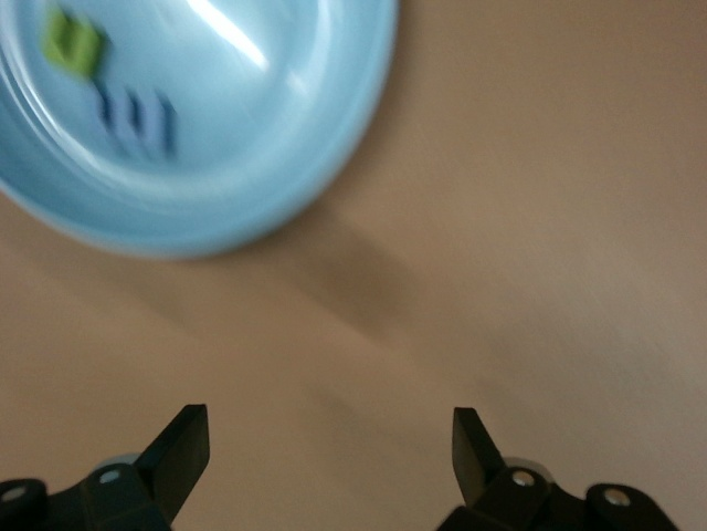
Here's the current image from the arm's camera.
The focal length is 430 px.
Question: Would you be wrong to say the green letter @ [72, 39] is in neither the centre nor the left of the picture?
Answer: Yes.

Question: Which direction, left or right, do you sweep the blue letter @ [138, 120] to get it closer to the gripper, as the camera sees it?
Answer: Right.

Question: If the camera had to face the blue letter @ [138, 120] squarely, which way would it rotate, left or right?
Answer: Left.

Question: A gripper heading camera-left to come level with the green letter @ [72, 39] halts here. Which error is this, stopped short or overshot?
Answer: Stopped short.

